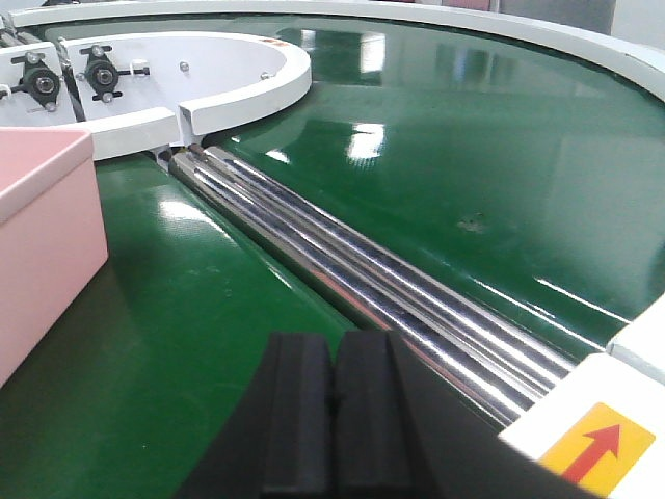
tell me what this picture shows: it shows a glossy dark green surface with shiny metal rods running across it, curved white edging at the back, and a dark gripper at the bottom.
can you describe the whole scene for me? a shiny green surface fills most of the view, with several long metal rods running diagonally across it. there's a pink boxy object on the left, and curved white pieces and dark round fittings towards the back. a dark gripper pokes in from the bottom, near a white part with a red arrow on a yellow-orange patch.
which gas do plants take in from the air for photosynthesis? plants take in carbon dioxide.
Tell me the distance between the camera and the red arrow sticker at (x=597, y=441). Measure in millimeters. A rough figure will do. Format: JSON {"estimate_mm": 239}
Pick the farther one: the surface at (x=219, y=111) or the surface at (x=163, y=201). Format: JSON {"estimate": "surface at (x=219, y=111)"}
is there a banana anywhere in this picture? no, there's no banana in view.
